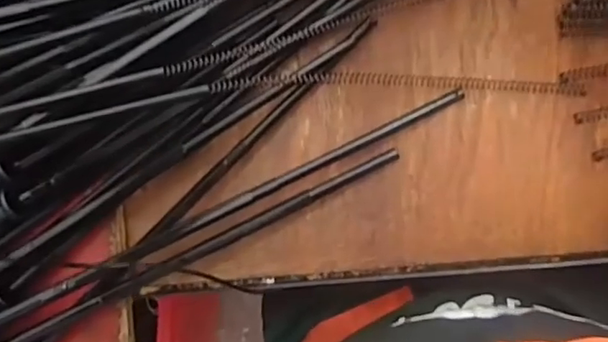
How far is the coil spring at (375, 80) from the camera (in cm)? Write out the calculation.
Endpoints: (214, 82), (583, 84)
Real size ≈ 27.5 cm
Size in pixels = √((583 − 214)² + (84 − 82)²) = 369 px
Focal length ≈ 570 px
Distance = focal length × real size / size in pixels = 570 × 27.5 / 369 = 42.5 cm
